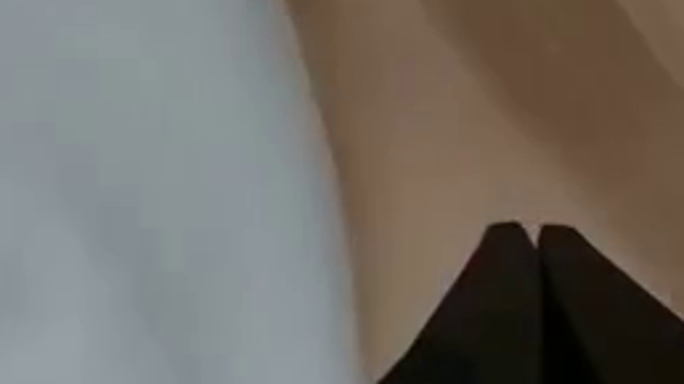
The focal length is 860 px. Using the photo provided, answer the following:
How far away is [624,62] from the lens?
151 mm

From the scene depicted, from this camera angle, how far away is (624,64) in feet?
0.496

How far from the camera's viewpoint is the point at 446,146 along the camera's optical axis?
163 millimetres

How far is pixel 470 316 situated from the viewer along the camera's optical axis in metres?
0.078

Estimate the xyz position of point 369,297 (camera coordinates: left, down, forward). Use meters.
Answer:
(-0.006, 0.021, 0.177)

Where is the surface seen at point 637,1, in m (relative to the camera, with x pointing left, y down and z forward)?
(-0.053, -0.034, 0.147)

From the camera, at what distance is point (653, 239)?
0.160 meters

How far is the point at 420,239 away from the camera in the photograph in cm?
17.0

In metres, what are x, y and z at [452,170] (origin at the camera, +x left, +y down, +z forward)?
(-0.021, -0.004, 0.165)

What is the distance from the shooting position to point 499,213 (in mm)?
165

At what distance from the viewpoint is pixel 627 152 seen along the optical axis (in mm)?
156

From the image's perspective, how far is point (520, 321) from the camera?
3.02 inches
